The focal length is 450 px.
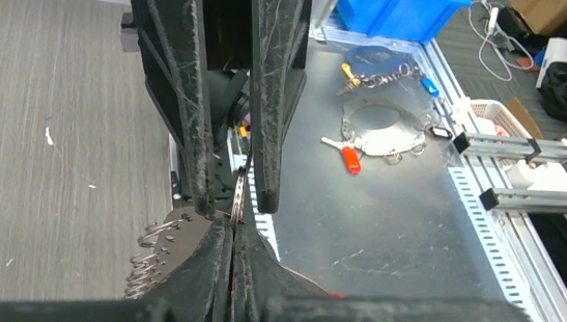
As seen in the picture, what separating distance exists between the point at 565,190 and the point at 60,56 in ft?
2.868

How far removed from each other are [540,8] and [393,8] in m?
2.680

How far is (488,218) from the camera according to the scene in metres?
0.740

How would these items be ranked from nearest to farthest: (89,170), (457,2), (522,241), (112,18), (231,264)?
(231,264) → (89,170) → (112,18) → (522,241) → (457,2)

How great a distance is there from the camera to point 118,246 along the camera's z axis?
487 mm

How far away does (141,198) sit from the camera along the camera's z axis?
20.93 inches

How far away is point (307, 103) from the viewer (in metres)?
0.738

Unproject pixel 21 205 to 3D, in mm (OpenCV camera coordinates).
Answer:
(-293, 49, 471)

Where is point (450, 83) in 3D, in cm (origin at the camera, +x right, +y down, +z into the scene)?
(32.5, -15.2, 92.4)

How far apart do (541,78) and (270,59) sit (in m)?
3.080

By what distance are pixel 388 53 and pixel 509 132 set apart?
3.554ft

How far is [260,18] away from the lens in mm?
138

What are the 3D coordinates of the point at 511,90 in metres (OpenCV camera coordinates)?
(1.287, -0.396, 2.694)

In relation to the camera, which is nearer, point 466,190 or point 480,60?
point 466,190

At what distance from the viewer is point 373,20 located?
89.3 cm

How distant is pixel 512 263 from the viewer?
701 mm

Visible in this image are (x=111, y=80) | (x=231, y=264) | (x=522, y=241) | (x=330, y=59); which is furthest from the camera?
(x=330, y=59)

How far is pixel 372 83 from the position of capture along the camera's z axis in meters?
0.829

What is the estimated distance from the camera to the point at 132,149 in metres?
0.568

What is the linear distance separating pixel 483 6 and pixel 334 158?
305.5 cm

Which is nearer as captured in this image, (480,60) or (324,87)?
(324,87)

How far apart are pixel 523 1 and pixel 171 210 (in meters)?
3.328

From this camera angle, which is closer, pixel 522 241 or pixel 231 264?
pixel 231 264
